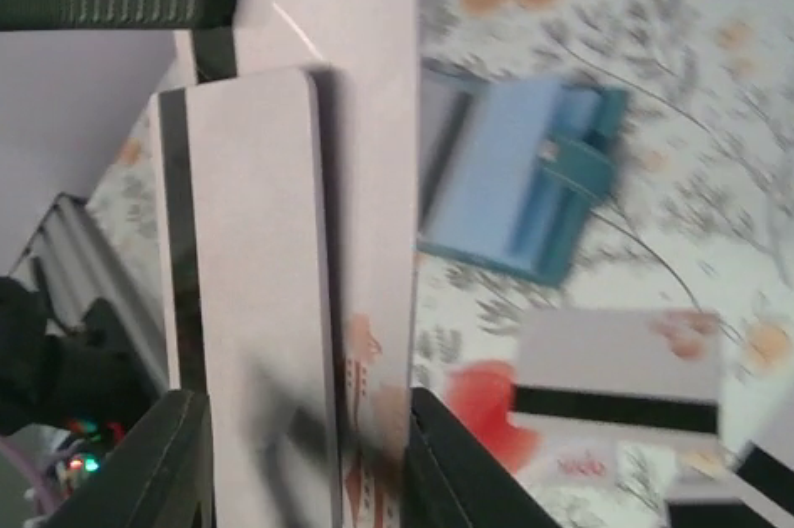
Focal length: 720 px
my fingertips and the card holder located at (x=517, y=134): how far apart, in millimetres? Reply in plain English.
=> Roughly 292 millimeters.
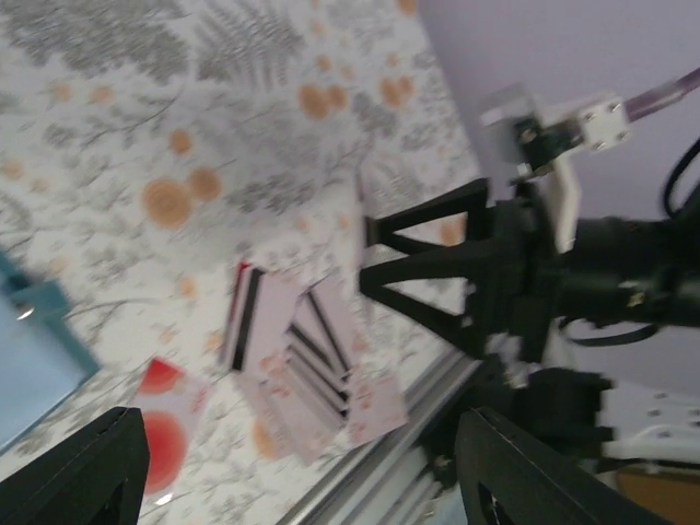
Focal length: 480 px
my fingertips and the red-circled card located at (x=172, y=394): how far apart, in millimetres? Reply in plain English.
=> Roughly 267 millimeters.
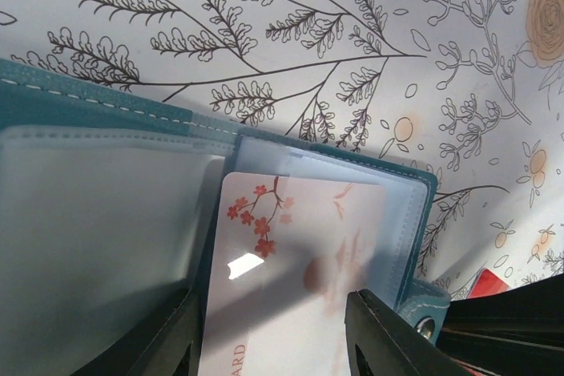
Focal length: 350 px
my fingertips and the red card located at (x=490, y=285): how far apart, in millimetres? Reply in plain English.
=> Roughly 133 millimeters.
